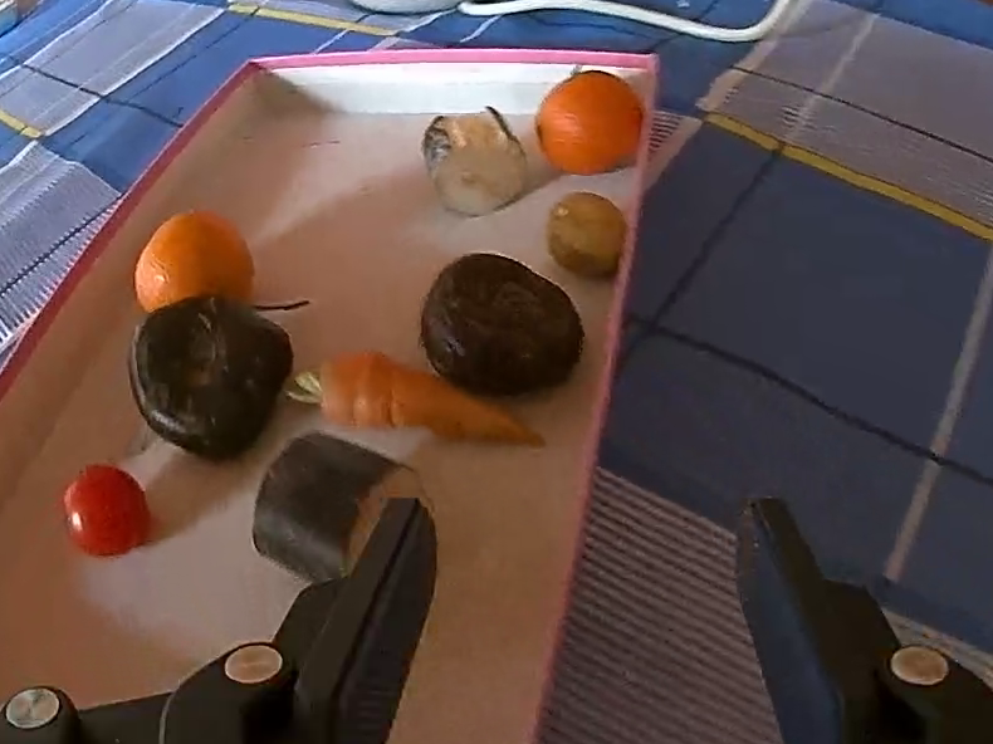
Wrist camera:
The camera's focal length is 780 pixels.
Query: To drag the dark round fruit at pixel (499, 331) away from the cherry tomato at pixel (108, 512), should I pull it leftward in the picture?
Result: No.
Query: Would taping a card over the left half of the image leave the cherry tomato at pixel (108, 512) mostly uncovered?
Result: No.
